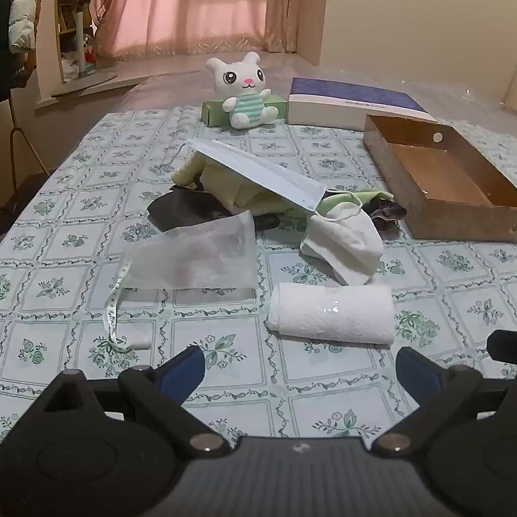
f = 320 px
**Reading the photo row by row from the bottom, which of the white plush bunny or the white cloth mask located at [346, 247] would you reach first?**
the white cloth mask

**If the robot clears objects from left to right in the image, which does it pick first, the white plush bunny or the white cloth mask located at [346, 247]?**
the white plush bunny

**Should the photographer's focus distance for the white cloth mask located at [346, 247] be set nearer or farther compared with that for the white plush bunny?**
nearer

